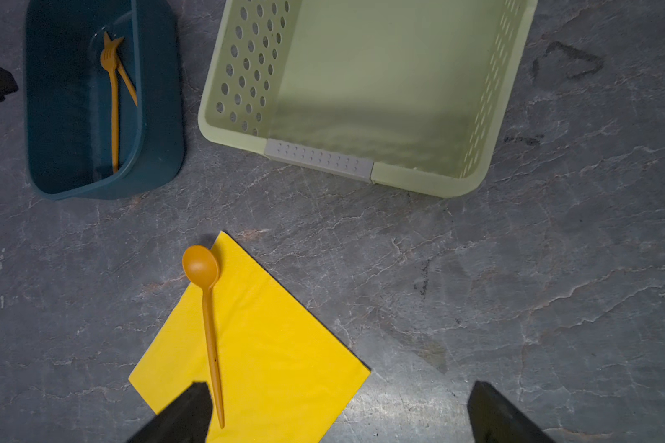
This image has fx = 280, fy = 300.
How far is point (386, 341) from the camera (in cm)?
25.1
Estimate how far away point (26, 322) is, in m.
0.39
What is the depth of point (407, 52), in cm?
25.8
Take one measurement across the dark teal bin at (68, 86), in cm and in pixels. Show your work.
Real span ≈ 17.0 cm
Edge pixels: (26, 98), (180, 93)
Apparent span = √((180 − 26)² + (98 − 93)²) = 154 px
